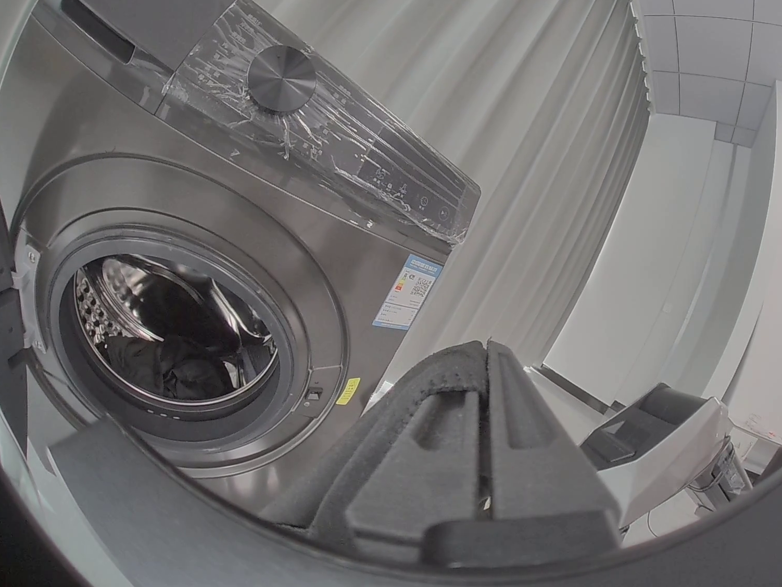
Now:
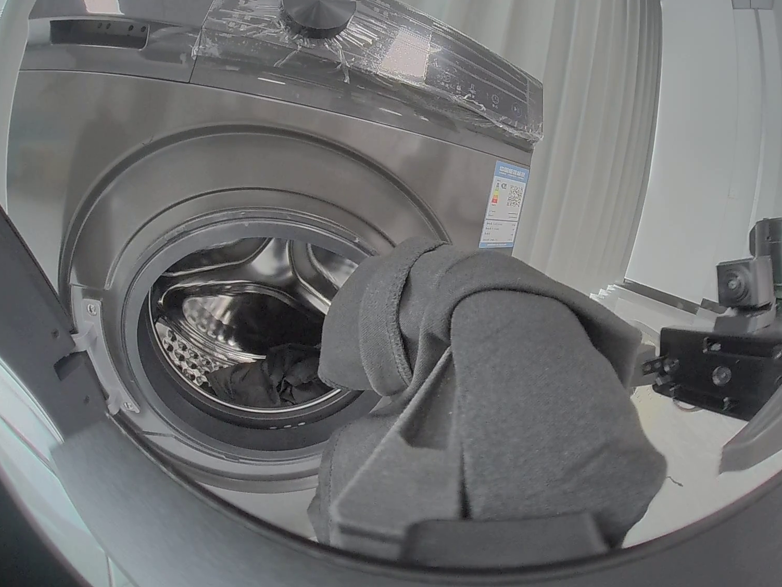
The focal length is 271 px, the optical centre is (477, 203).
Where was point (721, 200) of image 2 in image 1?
[653, 312]
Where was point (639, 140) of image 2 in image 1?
[590, 238]
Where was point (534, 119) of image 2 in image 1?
[460, 223]
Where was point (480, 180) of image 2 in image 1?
[389, 269]
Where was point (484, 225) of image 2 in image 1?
[382, 307]
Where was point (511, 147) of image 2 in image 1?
[427, 246]
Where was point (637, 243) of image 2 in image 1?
[563, 333]
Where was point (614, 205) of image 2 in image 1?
[547, 293]
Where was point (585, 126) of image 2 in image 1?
[539, 215]
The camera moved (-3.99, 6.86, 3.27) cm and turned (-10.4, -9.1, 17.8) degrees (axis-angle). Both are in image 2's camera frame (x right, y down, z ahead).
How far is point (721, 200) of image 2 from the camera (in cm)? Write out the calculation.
Same point in image 1: (653, 312)
Lens distortion: too large to triangulate
Depth by eye: about 172.8 cm
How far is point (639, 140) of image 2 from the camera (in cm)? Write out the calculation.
Same point in image 1: (590, 238)
Lens distortion: too large to triangulate
Depth by eye: about 185.3 cm
